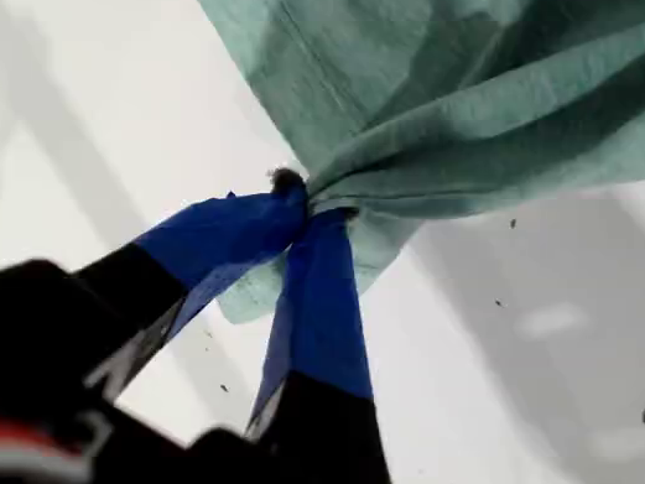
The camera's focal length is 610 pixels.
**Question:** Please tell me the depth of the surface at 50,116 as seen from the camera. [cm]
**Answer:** 23.7 cm.

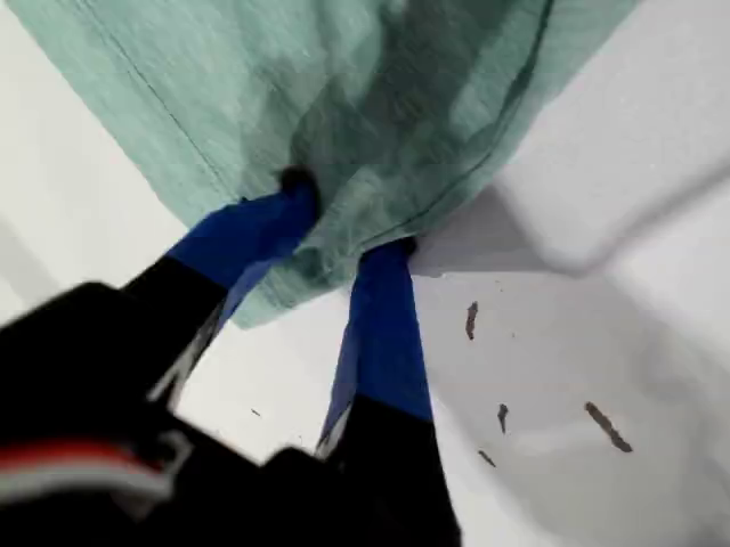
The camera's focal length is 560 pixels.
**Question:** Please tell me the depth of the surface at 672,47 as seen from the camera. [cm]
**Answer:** 9.7 cm.

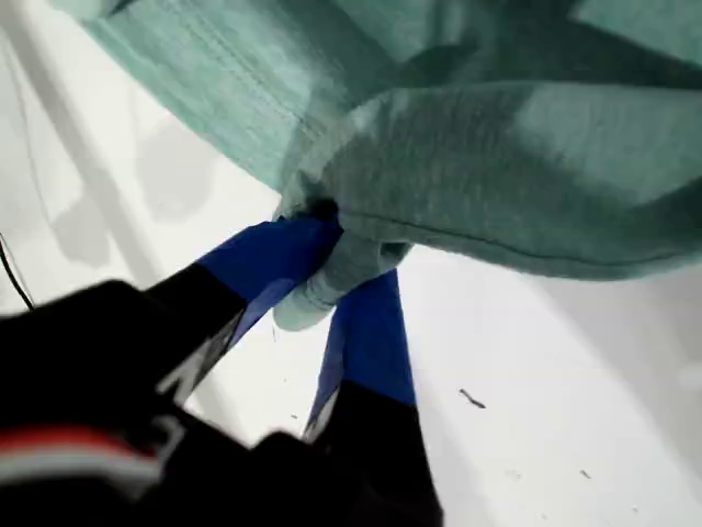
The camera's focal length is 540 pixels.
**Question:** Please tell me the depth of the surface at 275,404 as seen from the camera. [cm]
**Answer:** 31.7 cm.

